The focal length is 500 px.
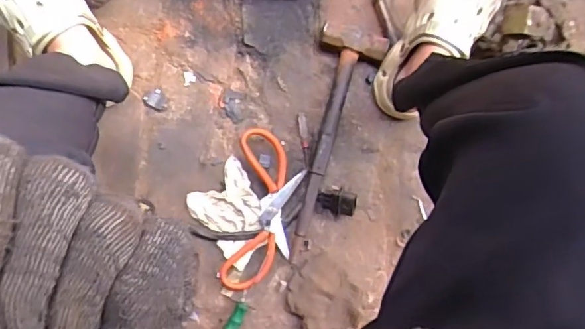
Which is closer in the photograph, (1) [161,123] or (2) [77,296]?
(2) [77,296]

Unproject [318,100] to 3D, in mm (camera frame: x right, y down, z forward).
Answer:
(39, -95, 746)

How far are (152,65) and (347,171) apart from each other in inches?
12.74

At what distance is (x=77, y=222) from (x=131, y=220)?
1.5 cm

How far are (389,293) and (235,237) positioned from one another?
356 mm

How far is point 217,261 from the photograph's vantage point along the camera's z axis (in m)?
0.705

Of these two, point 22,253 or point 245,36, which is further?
point 245,36

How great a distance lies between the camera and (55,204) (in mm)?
141

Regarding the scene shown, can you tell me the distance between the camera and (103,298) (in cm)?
14.7

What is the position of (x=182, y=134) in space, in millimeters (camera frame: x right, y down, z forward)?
(-158, -43, 721)

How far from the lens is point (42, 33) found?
570mm

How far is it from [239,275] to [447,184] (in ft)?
1.370

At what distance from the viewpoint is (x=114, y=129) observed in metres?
0.711

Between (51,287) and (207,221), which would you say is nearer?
(51,287)

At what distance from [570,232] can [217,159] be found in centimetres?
52.3

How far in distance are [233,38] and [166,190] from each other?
244mm

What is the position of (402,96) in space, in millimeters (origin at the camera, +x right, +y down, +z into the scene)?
(123, -76, 559)

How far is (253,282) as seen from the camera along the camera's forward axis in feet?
2.279

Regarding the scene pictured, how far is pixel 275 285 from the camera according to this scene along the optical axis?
0.714m

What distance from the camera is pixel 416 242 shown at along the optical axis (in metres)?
0.375

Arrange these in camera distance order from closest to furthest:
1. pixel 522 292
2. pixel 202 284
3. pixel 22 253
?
pixel 22 253 < pixel 522 292 < pixel 202 284

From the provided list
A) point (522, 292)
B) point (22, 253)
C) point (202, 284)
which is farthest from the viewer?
point (202, 284)

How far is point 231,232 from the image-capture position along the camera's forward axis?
0.706m
